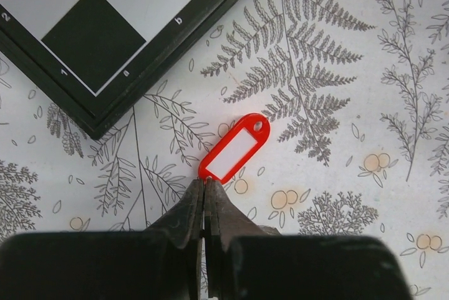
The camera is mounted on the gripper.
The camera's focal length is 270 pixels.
I need the length of the red-tagged key. Tell me briefly.

About 5cm, I think.

What width must the gripper clear to close on the red-tagged key? Tell me briefly.

Around 2cm across.

What's the distance from my viewpoint to the red-tagged key? Tell me briefly.

Roughly 15cm from the viewpoint.

